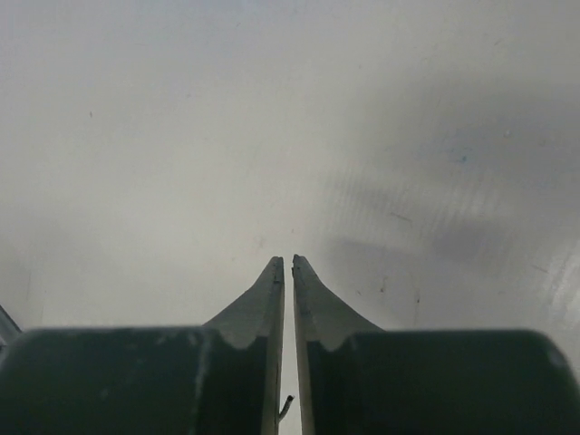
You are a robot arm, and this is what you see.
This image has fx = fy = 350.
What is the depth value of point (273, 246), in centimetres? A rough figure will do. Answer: Roughly 21 cm.
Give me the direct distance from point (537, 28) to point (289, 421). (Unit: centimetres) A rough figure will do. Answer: It comes to 23 cm.
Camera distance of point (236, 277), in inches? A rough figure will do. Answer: Somewhere near 9 in.
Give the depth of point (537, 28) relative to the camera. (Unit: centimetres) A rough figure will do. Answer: Estimated at 14 cm.
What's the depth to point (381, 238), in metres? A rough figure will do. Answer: Estimated at 0.17 m.
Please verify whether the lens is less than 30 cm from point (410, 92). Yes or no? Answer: Yes
